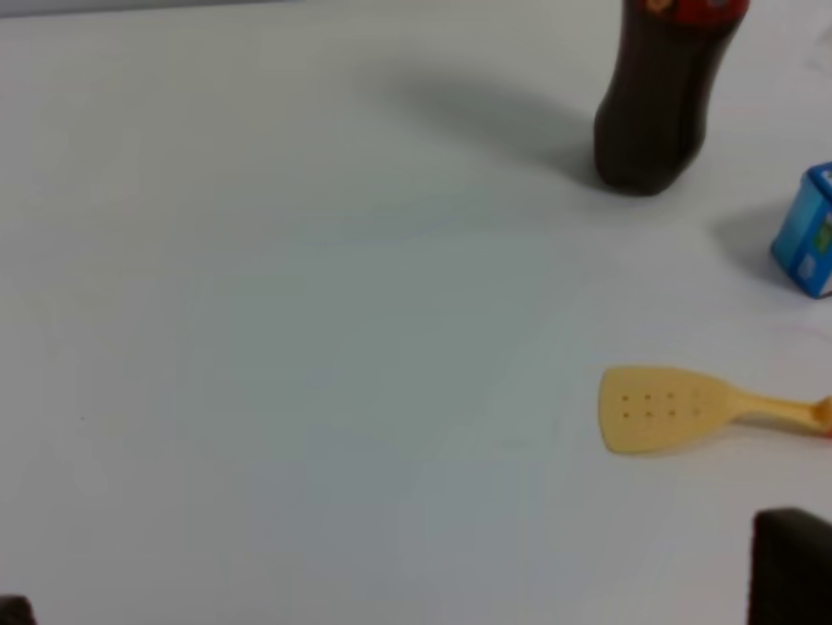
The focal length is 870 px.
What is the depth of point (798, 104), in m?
0.588
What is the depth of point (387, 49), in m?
0.634
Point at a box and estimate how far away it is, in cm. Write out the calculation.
Pixel: (819, 229)
Endpoints: (814, 166), (814, 297)
Size in the image = 297 - 166 = 131 px
Physical size ≈ 7.1 cm
Depth = focal length × physical size / size in the image = 870 × 7.1 / 131 = 47.2 cm
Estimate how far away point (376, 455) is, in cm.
42.1
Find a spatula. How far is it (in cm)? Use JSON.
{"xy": [672, 411], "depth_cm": 43.3}
